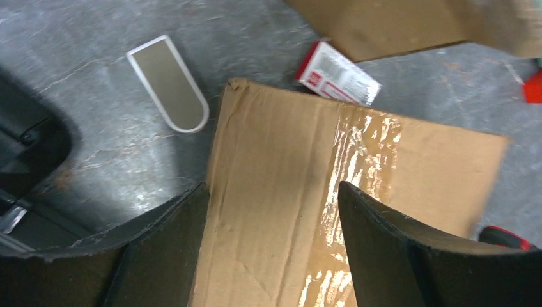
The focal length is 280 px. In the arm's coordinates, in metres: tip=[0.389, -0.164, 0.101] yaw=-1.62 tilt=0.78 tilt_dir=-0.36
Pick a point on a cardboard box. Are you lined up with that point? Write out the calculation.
Cardboard box: pixel (300, 142)
Spot straight below the gripper: (268, 185)
Gap right in the picture ≈ 0.019 m
Gap up in the picture ≈ 0.024 m
Picture right, in the arm's axes = (cos(yaw), sin(yaw)) = (cos(-1.62), sin(-1.62)) = (-0.049, -0.999)
Picture up, in the arm's axes = (-sin(yaw), cos(yaw)) = (0.999, -0.049)
Move = gap right * picture right + gap up * picture up = 0.019 * (-0.049, -0.999) + 0.024 * (0.999, -0.049) = (0.023, -0.020) m
Goal = tip + move = (0.389, -0.164) + (0.023, -0.020) = (0.412, -0.184) m
Length of the move = sqrt(0.023^2 + (-0.020)^2) = 0.030 m
Lined up (within 0.02 m)? 0.030 >= 0.02, so no
